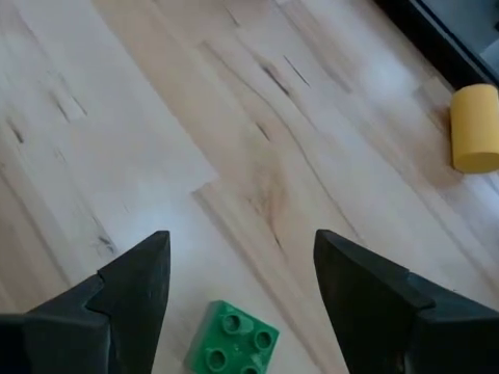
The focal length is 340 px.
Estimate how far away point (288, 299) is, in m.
0.18
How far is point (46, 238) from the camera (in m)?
0.16
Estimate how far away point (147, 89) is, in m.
0.21
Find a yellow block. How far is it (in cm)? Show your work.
Position in the image: (476, 127)
Edges: (474, 85), (480, 173)
Apparent size = sqrt((480 - 474)^2 + (173 - 85)^2) = 88 px
Physical size: about 6.7 cm
Depth = focal length * physical size / apparent size = 340 * 6.7 / 88 = 25.9 cm
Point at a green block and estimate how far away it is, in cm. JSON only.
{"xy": [234, 338], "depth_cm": 15.1}
